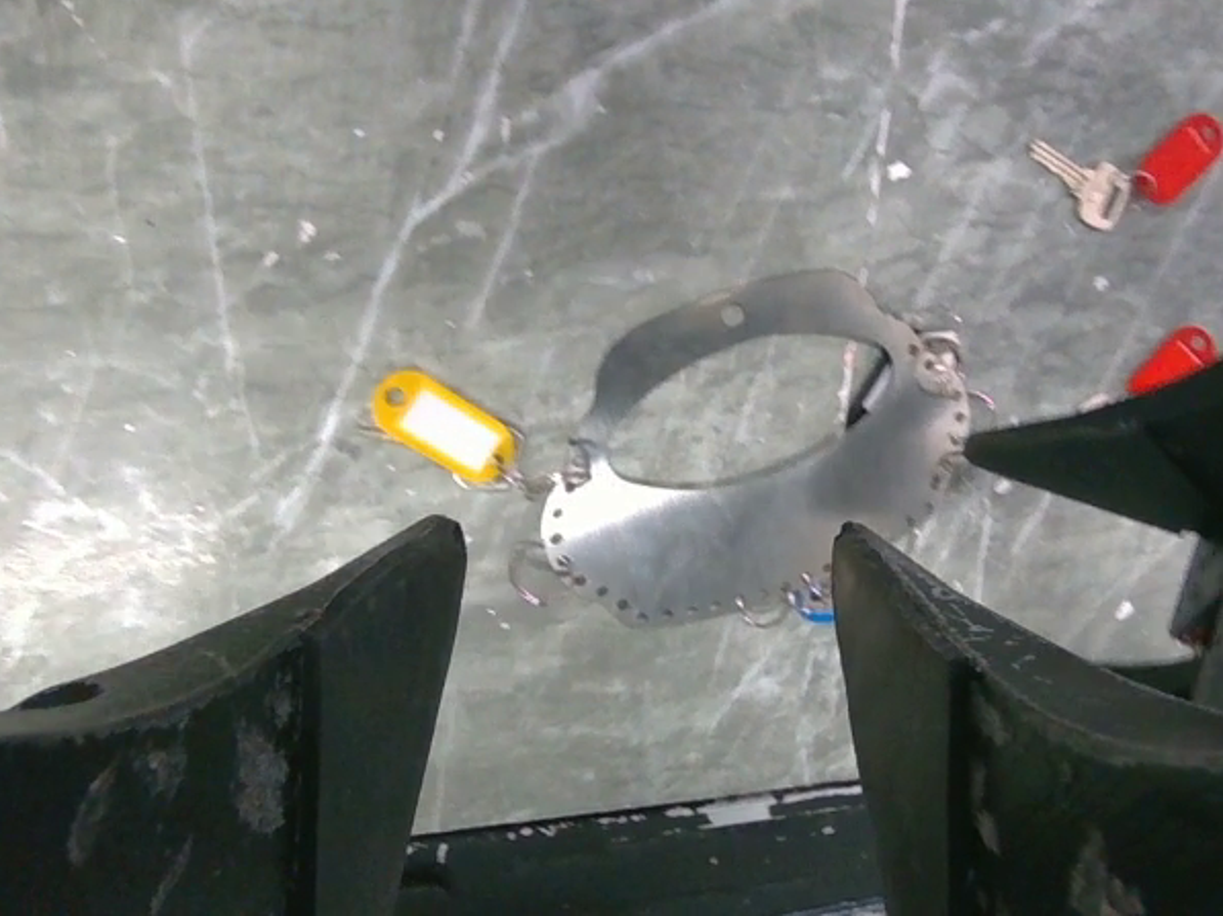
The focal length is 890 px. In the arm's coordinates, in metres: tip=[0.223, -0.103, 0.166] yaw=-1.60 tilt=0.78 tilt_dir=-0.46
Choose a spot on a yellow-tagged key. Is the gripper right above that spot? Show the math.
Yellow-tagged key: pixel (425, 414)
Spot straight below the gripper: (483, 396)
Gap right in the picture ~ -0.019 m
Gap up in the picture ~ -0.005 m
Picture right, in the arm's axes = (cos(yaw), sin(yaw)) = (cos(-1.60), sin(-1.60)) = (-0.029, -1.000)
Picture up, in the arm's axes = (-sin(yaw), cos(yaw)) = (1.000, -0.029)
Move = gap right * picture right + gap up * picture up = -0.019 * (-0.029, -1.000) + (-0.005) * (1.000, -0.029) = (-0.004, 0.019) m
Goal = tip + move = (0.223, -0.103) + (-0.004, 0.019) = (0.219, -0.084) m
Length of the move = sqrt((-0.004)**2 + 0.019**2) = 0.019 m
Lined up (within 0.02 m)? 0.019 < 0.02, so yes
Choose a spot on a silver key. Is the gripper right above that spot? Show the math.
Silver key: pixel (1094, 183)
Spot straight below the gripper: (483, 396)
Gap right in the picture ~ 0.247 m
Gap up in the picture ~ 0.076 m
Picture right, in the arm's axes = (cos(yaw), sin(yaw)) = (cos(-1.60), sin(-1.60)) = (-0.029, -1.000)
Picture up, in the arm's axes = (-sin(yaw), cos(yaw)) = (1.000, -0.029)
Move = gap right * picture right + gap up * picture up = 0.247 * (-0.029, -1.000) + 0.076 * (1.000, -0.029) = (0.069, -0.249) m
Goal = tip + move = (0.223, -0.103) + (0.069, -0.249) = (0.292, -0.352) m
Length of the move = sqrt(0.069**2 + (-0.249)**2) = 0.258 m
Lined up (within 0.02 m)? 0.258 >= 0.02, so no
